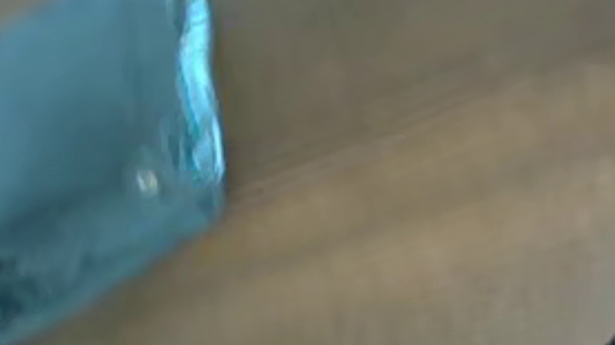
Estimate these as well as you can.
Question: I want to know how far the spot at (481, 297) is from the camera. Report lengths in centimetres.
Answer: 43.0 centimetres

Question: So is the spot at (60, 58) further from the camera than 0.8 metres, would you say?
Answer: No

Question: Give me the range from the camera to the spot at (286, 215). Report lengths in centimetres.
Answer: 49.3 centimetres

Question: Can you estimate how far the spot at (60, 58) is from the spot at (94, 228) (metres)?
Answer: 0.164 metres

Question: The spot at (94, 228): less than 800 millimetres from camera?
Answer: Yes

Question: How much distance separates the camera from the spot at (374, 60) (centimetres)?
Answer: 50.9 centimetres

